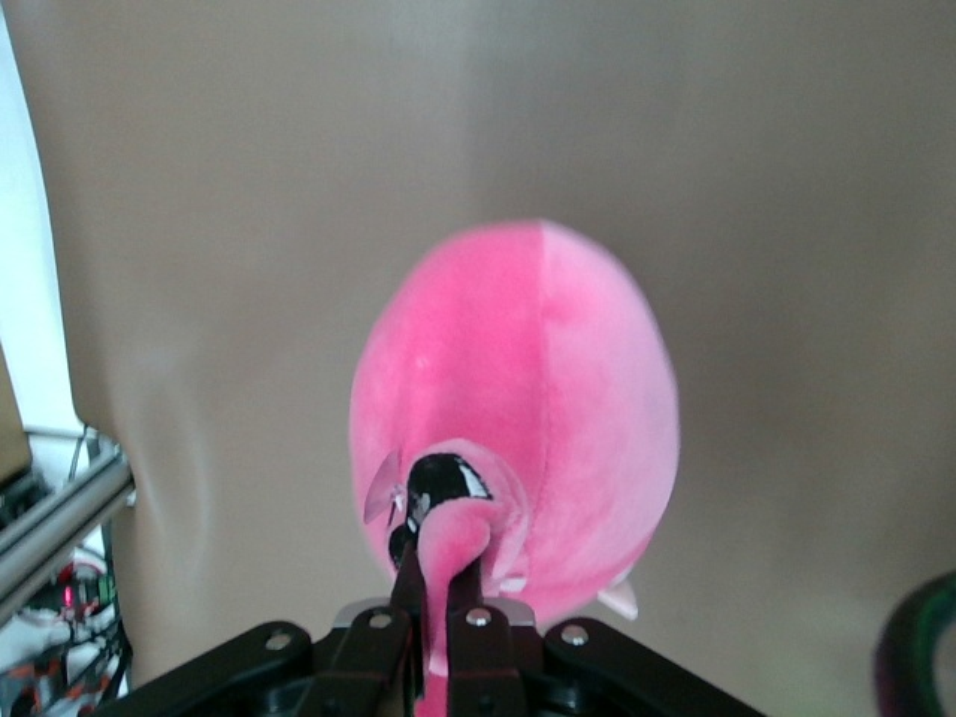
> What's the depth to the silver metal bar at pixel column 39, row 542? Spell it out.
Four hundred eighty-seven millimetres.
